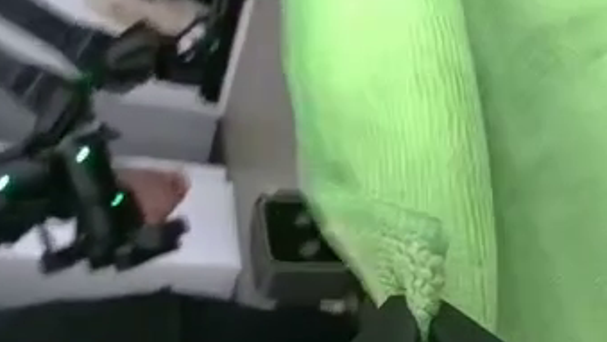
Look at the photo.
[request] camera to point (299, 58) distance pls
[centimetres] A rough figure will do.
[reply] 20 cm
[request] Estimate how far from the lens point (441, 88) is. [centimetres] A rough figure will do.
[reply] 16 cm
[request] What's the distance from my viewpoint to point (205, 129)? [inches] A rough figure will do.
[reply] 193 in
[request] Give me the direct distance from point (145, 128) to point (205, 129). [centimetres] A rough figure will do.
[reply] 45 cm
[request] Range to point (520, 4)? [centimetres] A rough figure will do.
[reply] 20 cm
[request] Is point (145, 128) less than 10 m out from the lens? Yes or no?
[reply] yes
